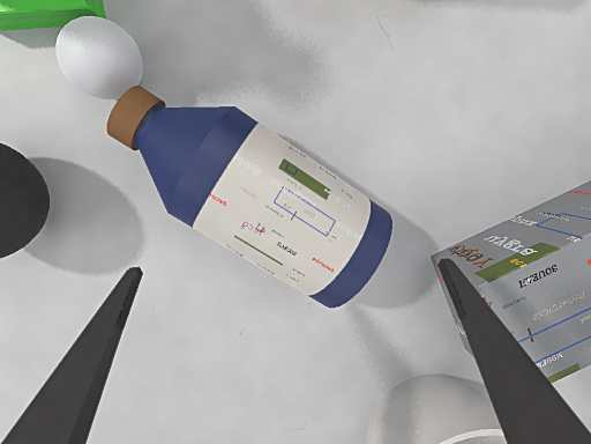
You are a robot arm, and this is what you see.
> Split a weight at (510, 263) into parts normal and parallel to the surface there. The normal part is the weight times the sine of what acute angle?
1°
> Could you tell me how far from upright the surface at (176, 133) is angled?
52°
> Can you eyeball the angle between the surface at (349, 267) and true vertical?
87°
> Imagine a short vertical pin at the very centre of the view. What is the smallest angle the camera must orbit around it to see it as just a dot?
13°
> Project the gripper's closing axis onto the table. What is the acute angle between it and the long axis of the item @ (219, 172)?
35°
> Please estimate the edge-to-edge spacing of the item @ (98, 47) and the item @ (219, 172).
0.3 in
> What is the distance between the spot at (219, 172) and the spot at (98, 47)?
3.4 in
